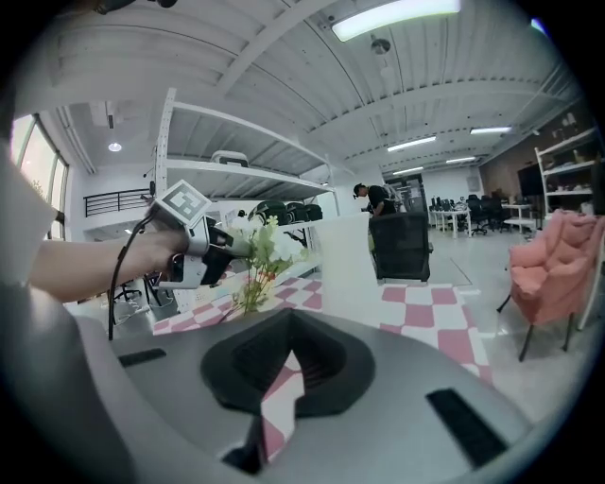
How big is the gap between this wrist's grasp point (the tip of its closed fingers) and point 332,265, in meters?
0.096

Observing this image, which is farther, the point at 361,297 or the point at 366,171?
the point at 366,171

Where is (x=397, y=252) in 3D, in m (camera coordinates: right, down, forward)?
(0.885, 0.102, 1.075)

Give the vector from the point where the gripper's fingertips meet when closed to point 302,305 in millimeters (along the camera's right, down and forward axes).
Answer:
(31, 144, 306)

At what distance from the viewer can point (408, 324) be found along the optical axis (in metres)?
0.225

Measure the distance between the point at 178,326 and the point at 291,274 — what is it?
2.890 feet

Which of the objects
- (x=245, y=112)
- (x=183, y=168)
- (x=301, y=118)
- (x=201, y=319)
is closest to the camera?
(x=201, y=319)

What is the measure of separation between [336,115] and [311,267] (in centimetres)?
269.0

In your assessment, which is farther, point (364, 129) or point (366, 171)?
point (366, 171)

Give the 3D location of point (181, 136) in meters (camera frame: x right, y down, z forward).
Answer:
(-0.856, -0.787, 0.754)

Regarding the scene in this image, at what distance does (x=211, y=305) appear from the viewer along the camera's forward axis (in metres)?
0.496

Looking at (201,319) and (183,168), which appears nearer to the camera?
(201,319)

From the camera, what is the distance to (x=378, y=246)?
1.175 metres

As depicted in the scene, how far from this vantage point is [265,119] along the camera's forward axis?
177.6 centimetres

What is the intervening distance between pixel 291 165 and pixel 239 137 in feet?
3.066

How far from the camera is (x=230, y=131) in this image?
2.960 feet

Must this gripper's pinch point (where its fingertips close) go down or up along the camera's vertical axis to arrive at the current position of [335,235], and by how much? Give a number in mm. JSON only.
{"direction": "up", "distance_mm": 59}

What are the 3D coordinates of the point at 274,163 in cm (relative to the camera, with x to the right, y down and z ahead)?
(-25.3, -97.4, 164.3)

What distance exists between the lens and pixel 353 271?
6.61 inches

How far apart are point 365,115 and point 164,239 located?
10.429ft

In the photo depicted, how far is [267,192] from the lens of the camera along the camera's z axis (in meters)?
1.479

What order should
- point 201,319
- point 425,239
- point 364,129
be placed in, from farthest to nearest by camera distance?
point 364,129
point 425,239
point 201,319

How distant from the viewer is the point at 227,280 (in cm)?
71.3

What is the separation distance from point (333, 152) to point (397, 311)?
4.027 metres

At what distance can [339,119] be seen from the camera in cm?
209.6

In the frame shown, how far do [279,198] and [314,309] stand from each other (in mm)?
1688

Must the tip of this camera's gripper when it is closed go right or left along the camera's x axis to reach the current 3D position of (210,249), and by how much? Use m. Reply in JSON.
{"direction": "left", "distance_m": 0.137}
